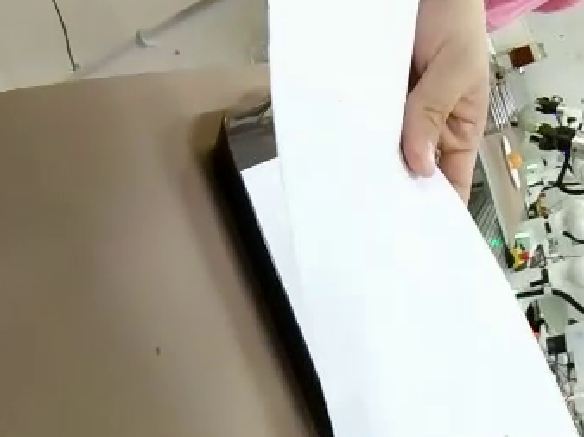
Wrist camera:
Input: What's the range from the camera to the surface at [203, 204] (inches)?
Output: 18.7
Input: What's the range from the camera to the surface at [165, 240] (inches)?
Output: 16.6
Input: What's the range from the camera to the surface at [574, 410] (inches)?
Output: 86.1
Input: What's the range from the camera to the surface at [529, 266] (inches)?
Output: 97.3
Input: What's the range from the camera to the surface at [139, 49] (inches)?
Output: 76.6
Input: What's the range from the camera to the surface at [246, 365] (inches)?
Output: 18.2
